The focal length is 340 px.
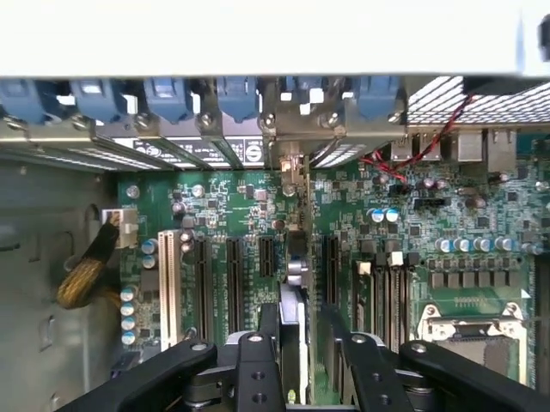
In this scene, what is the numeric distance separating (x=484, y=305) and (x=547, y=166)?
0.338ft

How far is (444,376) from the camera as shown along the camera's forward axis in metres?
0.087

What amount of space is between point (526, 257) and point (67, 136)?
0.882 feet

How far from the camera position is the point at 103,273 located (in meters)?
0.205

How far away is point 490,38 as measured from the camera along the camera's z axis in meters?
0.069

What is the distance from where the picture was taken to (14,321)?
0.453 feet

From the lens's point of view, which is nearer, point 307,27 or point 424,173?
point 307,27

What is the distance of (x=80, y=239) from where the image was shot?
0.616 ft

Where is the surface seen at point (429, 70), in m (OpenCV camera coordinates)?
(0.032, -0.029, 0.069)

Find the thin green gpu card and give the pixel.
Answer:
(295,257)

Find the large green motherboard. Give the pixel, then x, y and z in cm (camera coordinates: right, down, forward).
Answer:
(481, 222), at (13.8, 0.8, 22.2)

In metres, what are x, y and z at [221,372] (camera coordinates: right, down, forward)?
(-0.015, 0.045, 0.093)

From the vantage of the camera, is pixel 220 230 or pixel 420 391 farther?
pixel 220 230

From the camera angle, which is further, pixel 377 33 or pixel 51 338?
pixel 51 338

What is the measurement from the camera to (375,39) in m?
0.068

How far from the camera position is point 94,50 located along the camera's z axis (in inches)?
2.56

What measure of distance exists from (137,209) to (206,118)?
0.431 ft

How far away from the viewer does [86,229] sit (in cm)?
19.4

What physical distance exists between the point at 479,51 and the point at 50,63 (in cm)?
8.6
